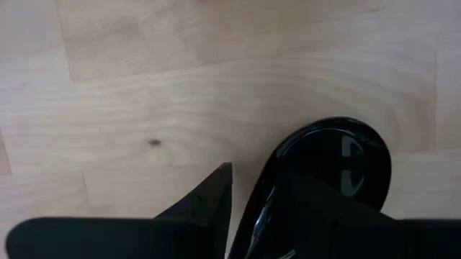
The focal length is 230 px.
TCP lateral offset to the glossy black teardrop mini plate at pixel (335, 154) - Right: 0.035 meters
